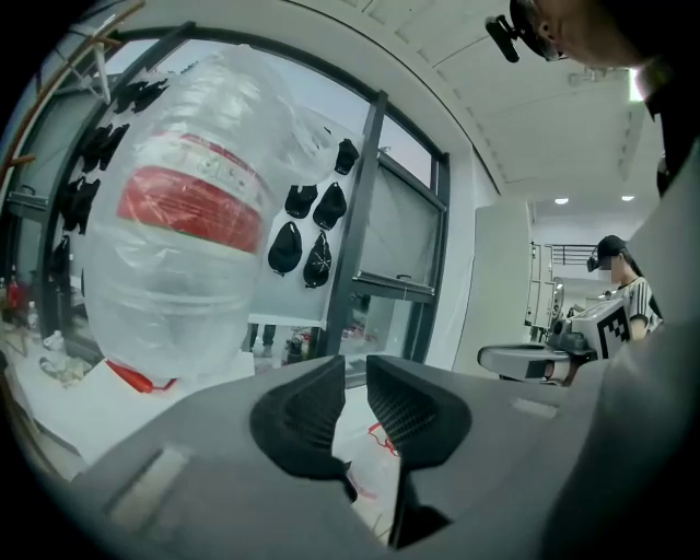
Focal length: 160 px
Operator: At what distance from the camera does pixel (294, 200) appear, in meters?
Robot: 0.698 meters
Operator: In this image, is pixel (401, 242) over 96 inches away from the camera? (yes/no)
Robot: no
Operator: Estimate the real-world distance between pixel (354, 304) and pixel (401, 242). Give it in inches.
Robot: 20.8 inches
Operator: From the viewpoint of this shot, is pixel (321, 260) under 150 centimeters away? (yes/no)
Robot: yes
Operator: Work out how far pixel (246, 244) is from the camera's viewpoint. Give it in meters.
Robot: 0.192 meters
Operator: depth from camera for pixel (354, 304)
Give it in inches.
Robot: 40.6 inches
